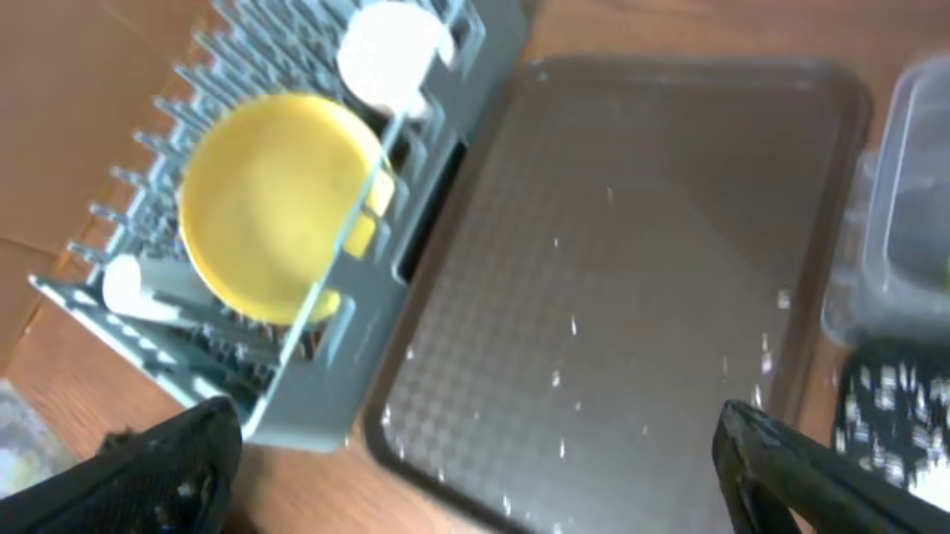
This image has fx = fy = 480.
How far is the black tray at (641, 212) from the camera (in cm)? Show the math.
Real span ≈ 30.3 cm
Edges: (430, 237), (815, 333)
Apparent span = sqrt((815 - 430)^2 + (333 - 237)^2) = 397 px
Distance = focal length * real span / apparent span = 480 * 30.3 / 397 = 36.6 cm
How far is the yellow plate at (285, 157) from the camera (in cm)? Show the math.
Real span ≈ 17.1 cm
Edges: (220, 298), (313, 97)
Apparent span = sqrt((313 - 220)^2 + (298 - 97)^2) = 221 px
Distance = focal length * real span / apparent span = 480 * 17.1 / 221 = 37.1 cm
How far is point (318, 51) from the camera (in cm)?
63.6
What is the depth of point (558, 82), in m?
0.46
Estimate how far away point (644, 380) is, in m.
0.34
